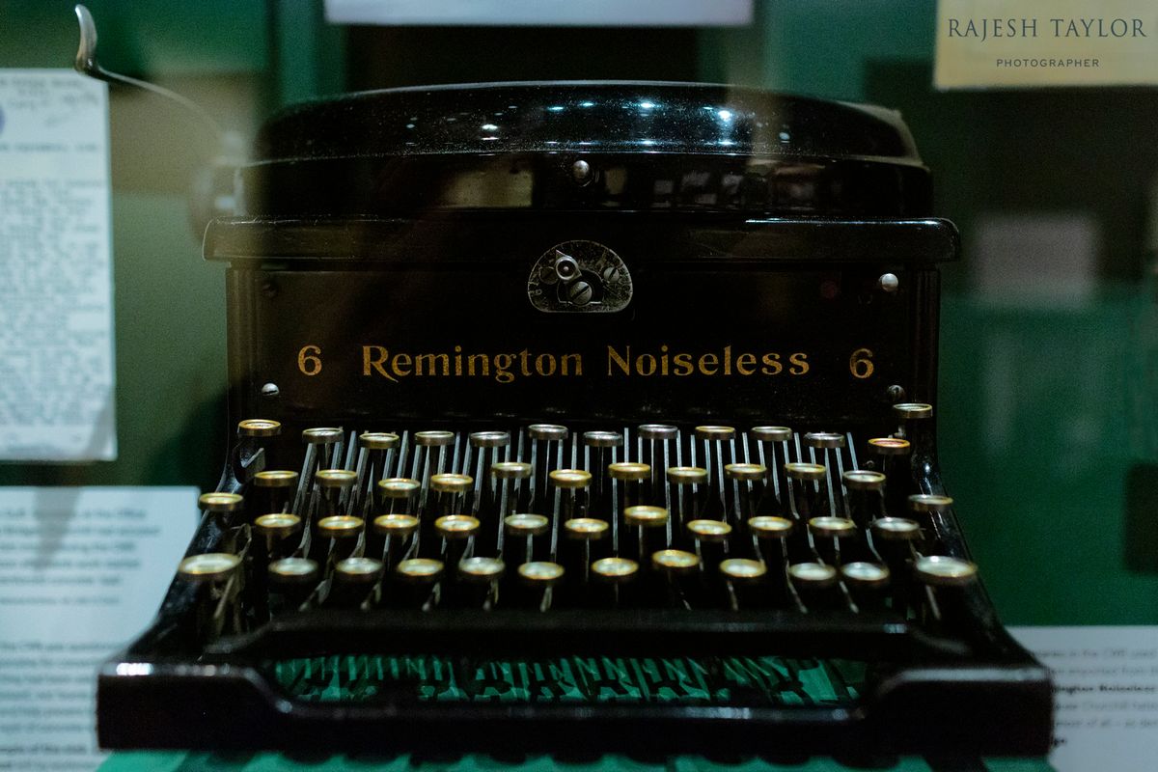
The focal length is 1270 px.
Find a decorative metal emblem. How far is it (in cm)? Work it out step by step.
Position in the image: (579, 279)
Edge pixels: (527, 279), (630, 280)
Span in the image = sqrt((630 - 527)^2 + (280 - 279)^2) = 103 px
Real span: about 3.5 cm
Depth = focal length * real span / span in the image = 1270 * 3.5 / 103 = 43.2 cm
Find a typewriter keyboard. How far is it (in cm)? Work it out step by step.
Position in the image: (578, 527)
Edge pixels: (184, 562), (949, 504)
Span in the image = sqrt((949 - 184)^2 + (562 - 504)^2) = 767 px
Real span: about 25.2 cm
Depth = focal length * real span / span in the image = 1270 * 25.2 / 767 = 41.7 cm
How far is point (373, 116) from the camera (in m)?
0.436
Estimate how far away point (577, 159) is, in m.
0.419
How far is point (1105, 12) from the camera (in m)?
0.525
